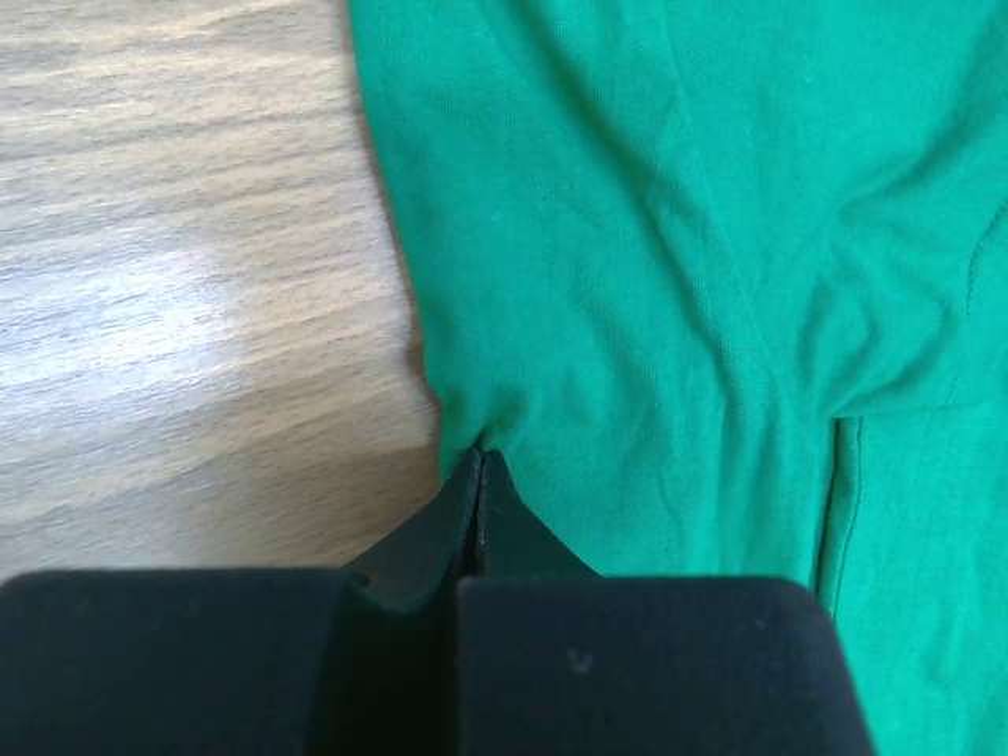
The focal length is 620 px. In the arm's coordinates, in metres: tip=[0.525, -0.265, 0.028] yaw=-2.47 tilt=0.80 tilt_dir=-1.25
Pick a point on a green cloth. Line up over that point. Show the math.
Green cloth: pixel (704, 229)
Spot straight below the gripper: (478, 460)
Offset right in the image: about 0.058 m
Offset up in the image: about 0.056 m
Image right, in the arm's axes = (cos(yaw), sin(yaw)) = (cos(-2.47), sin(-2.47)) = (-0.783, -0.622)
Image up, in the arm's axes = (-sin(yaw), cos(yaw)) = (0.622, -0.783)
Move = offset right * image right + offset up * image up = 0.058 * (-0.783, -0.622) + 0.056 * (0.622, -0.783) = (-0.011, -0.080) m
Target = tip + move = (0.525, -0.265) + (-0.011, -0.080) = (0.514, -0.345) m
Distance to move = sqrt((-0.011)^2 + (-0.080)^2) = 0.081 m
Already lined up (within 0.02 m)? 0.081 >= 0.02, so no
